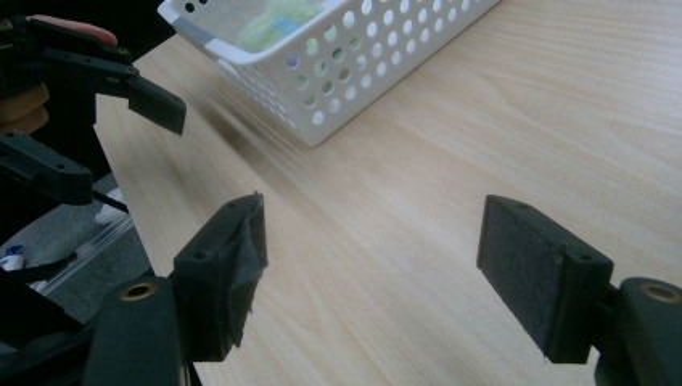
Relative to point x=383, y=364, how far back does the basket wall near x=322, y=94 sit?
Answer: about 7.5 centimeters
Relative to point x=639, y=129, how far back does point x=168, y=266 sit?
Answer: about 4.9 centimeters
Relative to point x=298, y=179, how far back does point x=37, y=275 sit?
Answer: about 95.5 centimeters
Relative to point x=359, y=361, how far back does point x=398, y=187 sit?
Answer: about 5.3 centimeters
